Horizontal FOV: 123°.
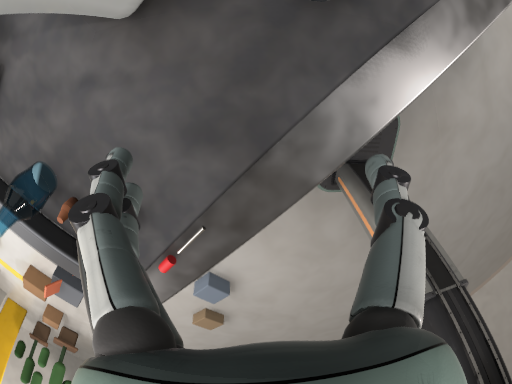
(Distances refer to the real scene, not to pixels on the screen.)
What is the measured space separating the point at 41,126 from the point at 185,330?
2.949 metres

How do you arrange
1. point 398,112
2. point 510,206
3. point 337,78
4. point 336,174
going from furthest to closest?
point 510,206
point 336,174
point 398,112
point 337,78

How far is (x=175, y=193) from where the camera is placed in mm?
314

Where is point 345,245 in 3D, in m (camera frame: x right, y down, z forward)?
(0.699, 0.418, 1.734)

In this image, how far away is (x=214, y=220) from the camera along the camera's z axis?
36.3cm

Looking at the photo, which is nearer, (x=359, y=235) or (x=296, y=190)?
(x=296, y=190)

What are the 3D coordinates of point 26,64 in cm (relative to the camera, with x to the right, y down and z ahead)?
(-31.3, -17.4, 18.0)

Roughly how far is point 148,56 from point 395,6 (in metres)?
0.291

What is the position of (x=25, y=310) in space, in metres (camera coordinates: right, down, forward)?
(-4.477, 2.301, 2.619)

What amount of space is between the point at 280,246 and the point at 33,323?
600.2cm

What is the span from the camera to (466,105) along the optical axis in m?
1.100

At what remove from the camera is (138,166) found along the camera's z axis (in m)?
0.286

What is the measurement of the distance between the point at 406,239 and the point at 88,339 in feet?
16.951

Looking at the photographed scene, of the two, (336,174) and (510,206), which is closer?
(336,174)

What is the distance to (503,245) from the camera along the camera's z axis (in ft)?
7.432

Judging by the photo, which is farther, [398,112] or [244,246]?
[244,246]

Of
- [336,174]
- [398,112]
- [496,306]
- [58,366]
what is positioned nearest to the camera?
[398,112]

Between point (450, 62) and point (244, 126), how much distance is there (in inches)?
12.71

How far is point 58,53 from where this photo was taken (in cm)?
18.6

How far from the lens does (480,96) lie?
1.052m

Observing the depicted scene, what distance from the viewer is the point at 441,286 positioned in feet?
1.500

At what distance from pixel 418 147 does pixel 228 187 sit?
148.7 centimetres

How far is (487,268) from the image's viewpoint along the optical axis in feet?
8.506
